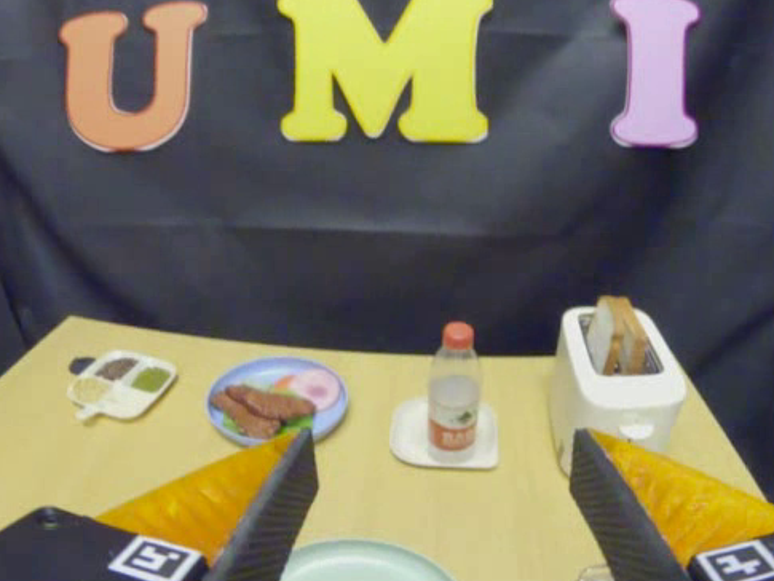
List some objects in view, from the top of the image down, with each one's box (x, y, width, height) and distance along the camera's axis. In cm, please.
- colorful foam letter: [61, 0, 146, 152]; 73.2 cm
- bread slice: [613, 297, 37, 78]; 54.9 cm
- white toaster: [549, 306, 139, 168]; 47.2 cm
- clear plastic bottle: [428, 321, 52, 139]; 52.5 cm

